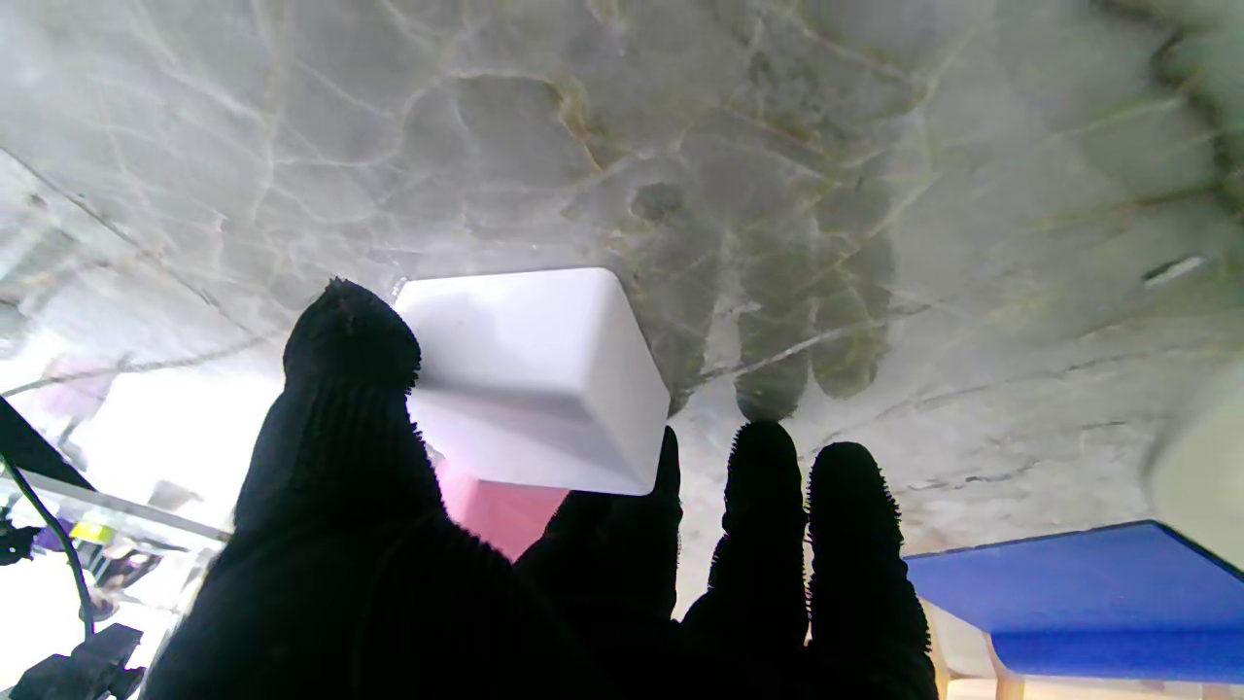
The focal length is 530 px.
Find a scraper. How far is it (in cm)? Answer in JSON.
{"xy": [534, 375], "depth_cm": 9.8}
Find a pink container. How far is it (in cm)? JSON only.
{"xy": [496, 510], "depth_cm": 19.9}
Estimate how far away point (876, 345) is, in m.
0.115
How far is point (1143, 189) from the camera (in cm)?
7.4
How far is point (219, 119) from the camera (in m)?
0.102
